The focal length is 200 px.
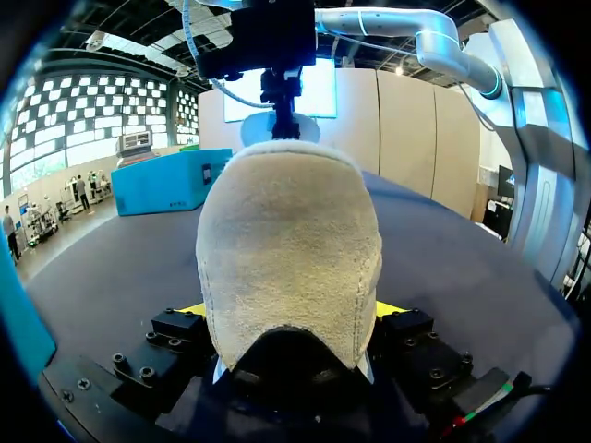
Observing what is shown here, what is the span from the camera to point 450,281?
0.155 m

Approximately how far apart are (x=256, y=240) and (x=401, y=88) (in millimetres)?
2600

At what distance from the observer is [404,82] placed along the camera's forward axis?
1581mm

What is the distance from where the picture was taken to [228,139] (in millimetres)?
2214

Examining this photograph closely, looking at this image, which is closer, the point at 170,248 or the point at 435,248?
the point at 435,248

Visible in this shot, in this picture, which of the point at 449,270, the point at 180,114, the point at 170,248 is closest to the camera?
the point at 449,270

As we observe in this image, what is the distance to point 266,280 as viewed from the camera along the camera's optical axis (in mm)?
62

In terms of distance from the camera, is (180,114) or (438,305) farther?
(180,114)

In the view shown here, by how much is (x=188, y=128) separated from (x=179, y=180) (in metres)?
6.472

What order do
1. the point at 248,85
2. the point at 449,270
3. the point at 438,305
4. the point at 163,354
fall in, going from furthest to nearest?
the point at 248,85
the point at 449,270
the point at 438,305
the point at 163,354

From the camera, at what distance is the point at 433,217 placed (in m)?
0.332

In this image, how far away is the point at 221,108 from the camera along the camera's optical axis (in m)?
2.061

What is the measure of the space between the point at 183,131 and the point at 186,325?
6.807m

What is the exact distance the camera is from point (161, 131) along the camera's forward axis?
4457 mm

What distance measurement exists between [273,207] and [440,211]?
0.464m

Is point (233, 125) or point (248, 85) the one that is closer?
point (248, 85)

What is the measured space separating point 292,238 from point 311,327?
0.031 m

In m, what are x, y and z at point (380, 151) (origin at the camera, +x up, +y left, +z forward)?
(0.857, -1.002, 1.982)

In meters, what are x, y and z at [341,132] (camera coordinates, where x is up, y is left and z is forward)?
(1.044, -0.525, 1.956)

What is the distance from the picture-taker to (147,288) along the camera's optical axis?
6.36 inches

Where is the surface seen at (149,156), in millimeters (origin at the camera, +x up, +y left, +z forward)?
(1133, 2356, 2383)

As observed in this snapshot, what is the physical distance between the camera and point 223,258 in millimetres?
64
